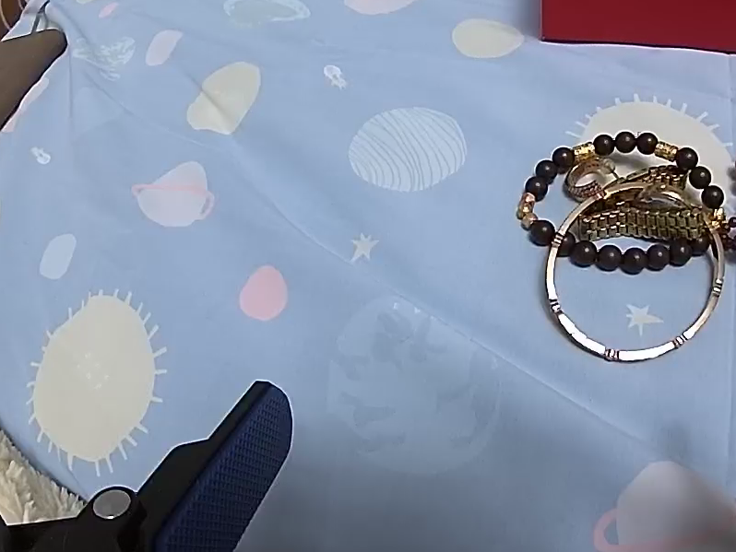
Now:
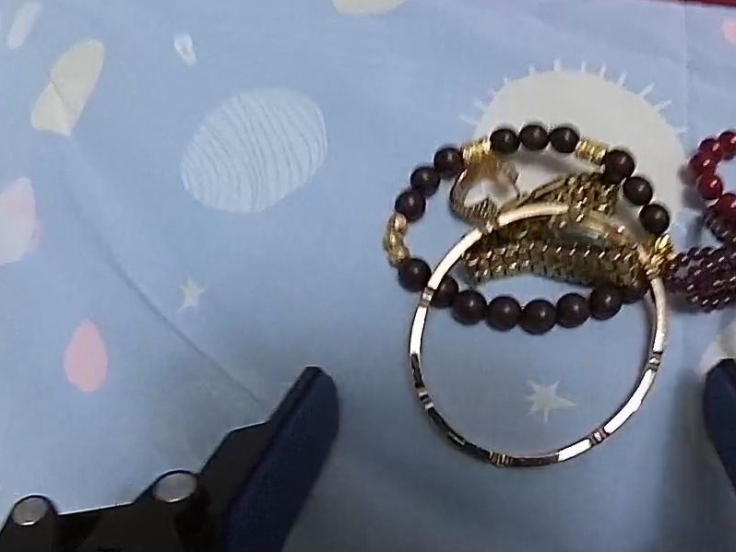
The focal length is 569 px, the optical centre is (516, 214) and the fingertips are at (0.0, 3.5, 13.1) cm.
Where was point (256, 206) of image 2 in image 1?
[415, 187]
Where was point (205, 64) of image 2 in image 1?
[355, 88]
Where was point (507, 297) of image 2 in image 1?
[611, 246]
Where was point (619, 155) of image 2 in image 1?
[686, 151]
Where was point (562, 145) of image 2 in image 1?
[645, 147]
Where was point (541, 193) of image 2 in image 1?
[632, 178]
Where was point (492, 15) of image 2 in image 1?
[585, 61]
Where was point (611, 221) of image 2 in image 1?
[682, 194]
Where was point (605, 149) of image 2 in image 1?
[676, 149]
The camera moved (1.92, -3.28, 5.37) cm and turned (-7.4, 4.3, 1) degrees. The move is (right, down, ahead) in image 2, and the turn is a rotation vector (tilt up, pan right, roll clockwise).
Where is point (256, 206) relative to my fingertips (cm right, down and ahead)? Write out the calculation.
Match in image 1: (415, 187)
Lens distortion: too large to triangulate
Depth by eye ≈ 14.5 cm
Right of the camera ≈ -7.2 cm
Down from the camera ≈ -0.2 cm
Offset = (right, down, depth) - fingertips = (-7.2, -0.2, 14.5) - (0.0, 3.5, 13.1) = (-7.2, -3.7, 1.4) cm
Between the fingers? no
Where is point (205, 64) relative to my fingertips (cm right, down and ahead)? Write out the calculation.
Match in image 1: (355, 88)
Lens distortion: too large to triangulate
Depth by eye ≈ 17.5 cm
Right of the camera ≈ -11.1 cm
Down from the camera ≈ -5.3 cm
Offset = (right, down, depth) - fingertips = (-11.1, -5.3, 17.5) - (0.0, 3.5, 13.1) = (-11.1, -8.8, 4.4) cm
Between the fingers? no
